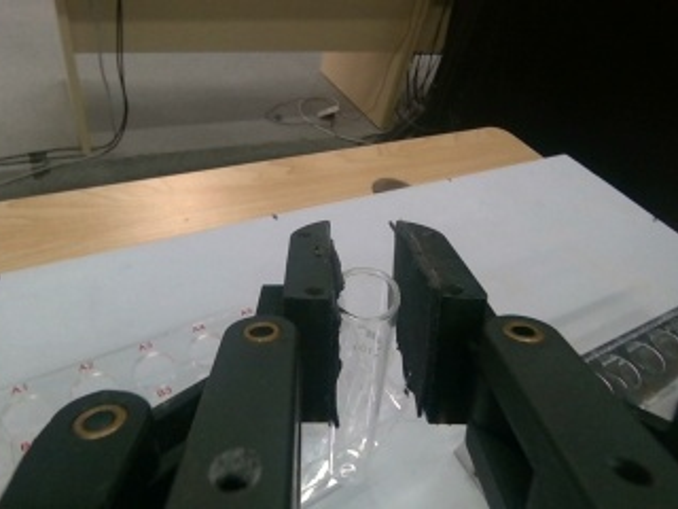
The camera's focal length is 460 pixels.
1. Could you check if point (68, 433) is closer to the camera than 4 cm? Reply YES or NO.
NO.
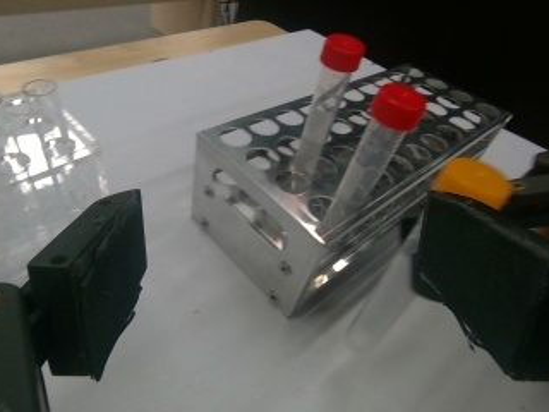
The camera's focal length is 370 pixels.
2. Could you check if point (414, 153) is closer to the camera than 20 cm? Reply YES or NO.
NO.
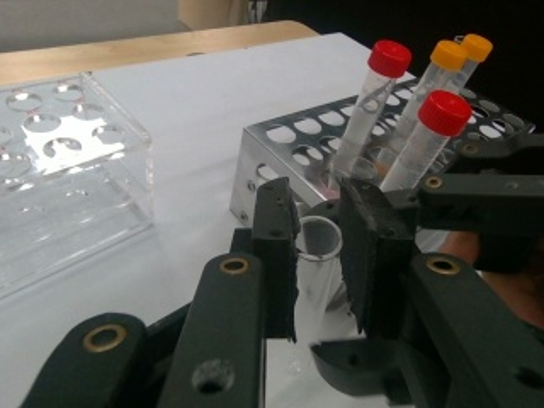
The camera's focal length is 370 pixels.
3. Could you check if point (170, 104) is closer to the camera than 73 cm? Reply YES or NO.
YES.
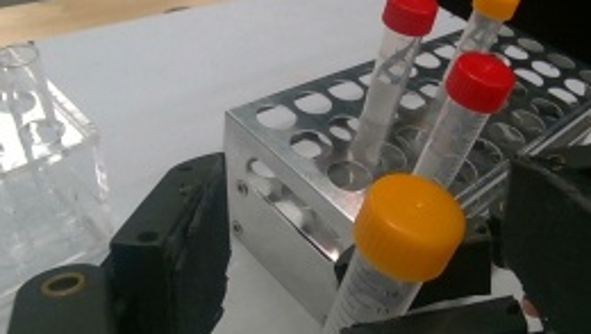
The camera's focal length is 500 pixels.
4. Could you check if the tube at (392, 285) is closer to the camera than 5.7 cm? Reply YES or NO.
NO.
